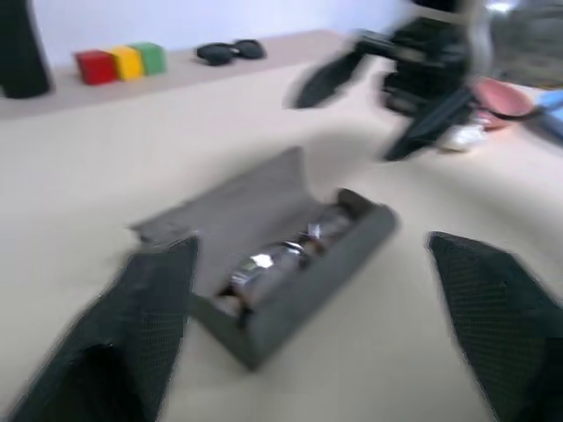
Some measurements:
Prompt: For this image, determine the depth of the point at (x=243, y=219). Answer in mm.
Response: 274 millimeters

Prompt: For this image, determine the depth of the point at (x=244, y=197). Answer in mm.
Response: 265 millimeters

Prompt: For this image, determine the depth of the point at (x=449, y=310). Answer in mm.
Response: 92 millimeters

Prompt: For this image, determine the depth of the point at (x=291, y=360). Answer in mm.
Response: 194 millimeters

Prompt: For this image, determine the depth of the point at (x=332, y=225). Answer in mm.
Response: 270 millimeters

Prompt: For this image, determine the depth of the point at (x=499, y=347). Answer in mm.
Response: 70 millimeters

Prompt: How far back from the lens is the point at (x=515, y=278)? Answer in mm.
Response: 69 millimeters

